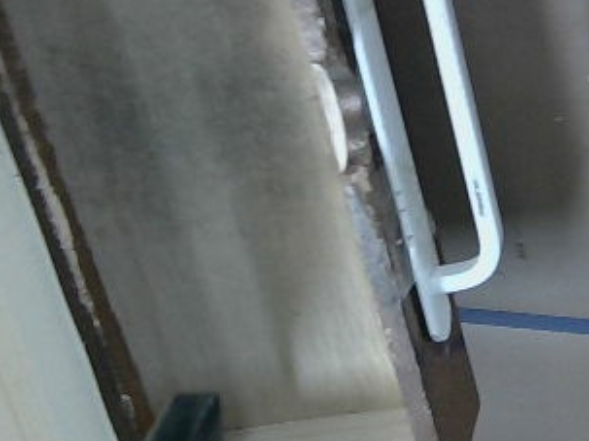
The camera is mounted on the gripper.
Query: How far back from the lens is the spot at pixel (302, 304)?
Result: 41.7 cm
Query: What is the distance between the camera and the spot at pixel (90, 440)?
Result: 34.5 cm
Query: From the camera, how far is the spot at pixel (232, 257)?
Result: 42.0 cm
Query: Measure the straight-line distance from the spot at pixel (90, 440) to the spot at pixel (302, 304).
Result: 11.3 cm
